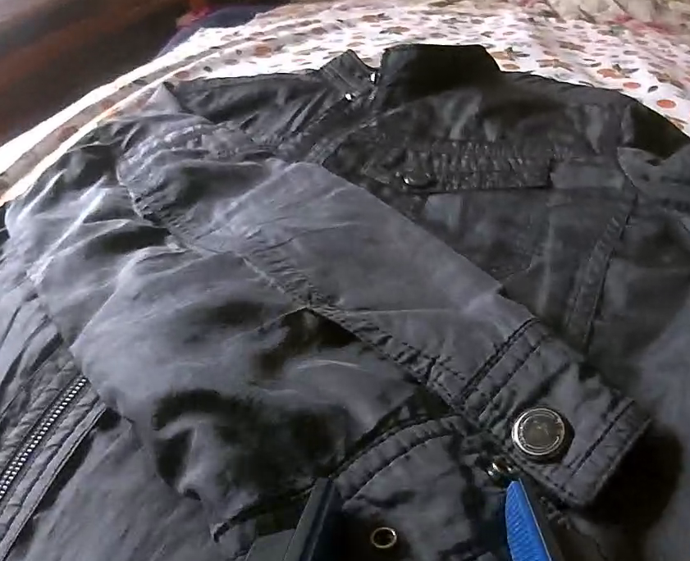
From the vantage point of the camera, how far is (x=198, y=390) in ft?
0.469

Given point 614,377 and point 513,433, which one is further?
point 614,377

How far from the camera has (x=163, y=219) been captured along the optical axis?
0.304 metres

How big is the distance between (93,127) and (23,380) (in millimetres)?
432

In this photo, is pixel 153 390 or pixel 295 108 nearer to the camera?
pixel 153 390

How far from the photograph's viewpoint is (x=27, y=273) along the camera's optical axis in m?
0.288

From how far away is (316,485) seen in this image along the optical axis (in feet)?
0.358

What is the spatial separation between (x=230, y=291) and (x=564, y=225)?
0.160m

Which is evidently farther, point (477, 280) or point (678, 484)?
point (477, 280)

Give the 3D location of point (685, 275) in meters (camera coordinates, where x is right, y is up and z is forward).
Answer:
(0.143, 0.007, 0.180)

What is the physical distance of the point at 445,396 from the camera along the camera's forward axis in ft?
0.489

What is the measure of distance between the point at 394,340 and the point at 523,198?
5.56 inches

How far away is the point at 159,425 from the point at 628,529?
136 mm

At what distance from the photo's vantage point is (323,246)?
0.218m

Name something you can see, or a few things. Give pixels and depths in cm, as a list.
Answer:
- black jacket (298, 268): 20.7 cm
- buttoned cuff (544, 436): 13.1 cm

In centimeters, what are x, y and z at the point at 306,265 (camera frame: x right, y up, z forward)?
(-1.6, 0.6, 20.9)

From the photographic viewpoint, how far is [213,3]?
1202mm

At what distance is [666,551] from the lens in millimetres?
95
